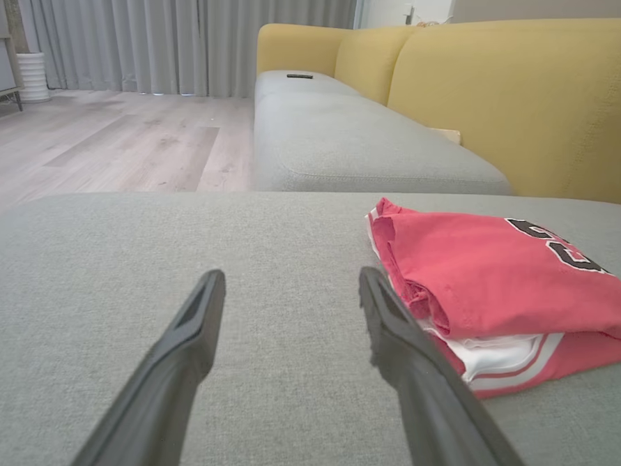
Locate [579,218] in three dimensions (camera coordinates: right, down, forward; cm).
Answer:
(38.5, -2.0, 50.0)

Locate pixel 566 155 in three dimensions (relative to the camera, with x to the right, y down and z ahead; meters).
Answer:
(0.535, -0.163, 0.735)

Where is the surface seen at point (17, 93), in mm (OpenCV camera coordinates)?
(-2181, -1045, 2374)

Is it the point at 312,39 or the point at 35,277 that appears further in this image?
the point at 312,39

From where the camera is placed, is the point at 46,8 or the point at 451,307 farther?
the point at 46,8

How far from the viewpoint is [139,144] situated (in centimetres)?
188.5

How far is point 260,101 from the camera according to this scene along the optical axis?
1652 millimetres

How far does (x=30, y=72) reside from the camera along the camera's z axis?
256.1cm

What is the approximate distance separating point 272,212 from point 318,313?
184mm

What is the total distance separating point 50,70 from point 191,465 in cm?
434.1

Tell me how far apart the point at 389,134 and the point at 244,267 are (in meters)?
0.721

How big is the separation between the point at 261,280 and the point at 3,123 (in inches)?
107.93

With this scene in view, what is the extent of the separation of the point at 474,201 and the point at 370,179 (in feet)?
0.793

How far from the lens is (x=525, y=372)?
22.5 cm

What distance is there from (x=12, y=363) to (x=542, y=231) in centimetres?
45.9

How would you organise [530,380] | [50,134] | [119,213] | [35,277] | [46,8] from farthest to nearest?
1. [46,8]
2. [50,134]
3. [119,213]
4. [35,277]
5. [530,380]

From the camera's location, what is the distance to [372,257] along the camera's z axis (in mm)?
340

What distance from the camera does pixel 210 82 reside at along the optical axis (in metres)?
3.553

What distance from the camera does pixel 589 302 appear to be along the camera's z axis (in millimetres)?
263

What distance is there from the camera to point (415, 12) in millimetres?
2149

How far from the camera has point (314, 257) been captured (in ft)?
1.082

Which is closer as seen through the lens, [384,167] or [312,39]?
[384,167]

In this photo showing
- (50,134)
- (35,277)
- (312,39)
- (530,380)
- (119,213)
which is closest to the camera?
(530,380)
